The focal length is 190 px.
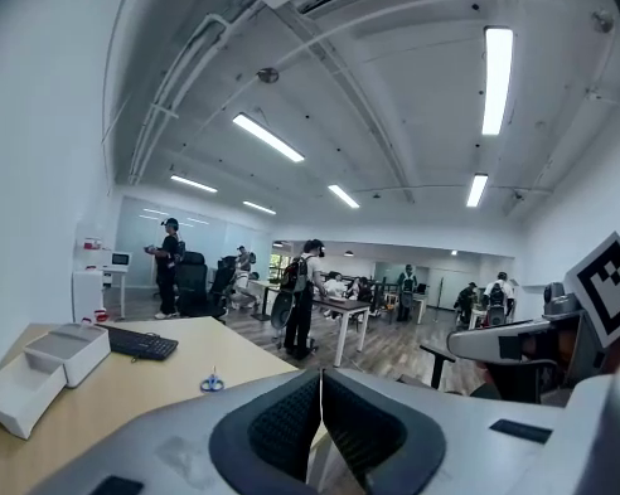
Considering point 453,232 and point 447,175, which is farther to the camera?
point 453,232

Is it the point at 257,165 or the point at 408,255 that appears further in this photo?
the point at 408,255

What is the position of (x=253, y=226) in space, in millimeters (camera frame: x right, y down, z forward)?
(-1839, -727, 6205)

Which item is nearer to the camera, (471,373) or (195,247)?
(471,373)

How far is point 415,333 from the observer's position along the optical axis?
361.7cm

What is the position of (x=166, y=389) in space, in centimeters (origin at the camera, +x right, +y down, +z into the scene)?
(-40.0, 37.2, 36.2)

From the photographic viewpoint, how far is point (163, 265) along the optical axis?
111.38 inches

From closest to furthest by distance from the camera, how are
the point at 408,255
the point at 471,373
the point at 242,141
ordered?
the point at 471,373 < the point at 242,141 < the point at 408,255

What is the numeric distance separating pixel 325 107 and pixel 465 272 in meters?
5.815

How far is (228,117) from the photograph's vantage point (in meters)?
3.012

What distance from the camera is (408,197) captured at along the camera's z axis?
14.170 ft

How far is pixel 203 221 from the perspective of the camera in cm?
509.8

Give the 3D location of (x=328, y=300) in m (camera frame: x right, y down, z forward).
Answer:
(0.236, 0.682, 2.380)

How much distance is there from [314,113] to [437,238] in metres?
3.833

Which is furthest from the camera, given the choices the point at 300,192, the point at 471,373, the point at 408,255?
the point at 300,192

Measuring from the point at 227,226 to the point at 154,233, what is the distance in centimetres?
207.4

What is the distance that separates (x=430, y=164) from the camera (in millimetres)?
3200

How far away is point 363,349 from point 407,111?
352.2 centimetres

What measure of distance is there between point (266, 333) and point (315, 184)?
4.123 m

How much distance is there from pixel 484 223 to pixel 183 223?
7565 millimetres

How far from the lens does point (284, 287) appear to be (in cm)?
214.3

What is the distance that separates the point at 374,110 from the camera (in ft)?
7.763

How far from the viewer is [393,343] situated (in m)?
2.918
